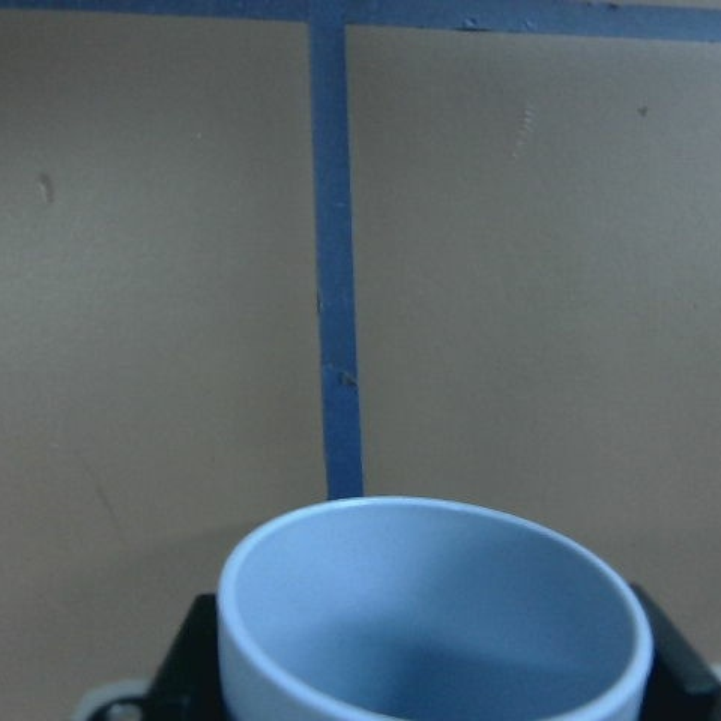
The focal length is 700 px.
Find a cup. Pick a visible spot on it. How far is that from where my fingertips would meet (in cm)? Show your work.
Where the fingertips would meet: pixel (414, 614), depth ≈ 16.0 cm
Cup: pixel (391, 607), depth ≈ 16.4 cm
Ahead = object depth - fingertip depth = 16.4 - 16.0 = 0.4 cm
Right of the fingertips ≈ -0.5 cm
Down from the fingertips ≈ 0.0 cm
Straight-line distance = sqrt(ahead^2 + right^2 + down^2) = sqrt(0.4^2 + (-0.5)^2 + 0.0^2) = 0.6 cm
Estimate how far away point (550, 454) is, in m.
0.199
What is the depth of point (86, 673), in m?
0.179
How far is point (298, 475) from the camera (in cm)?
18.8
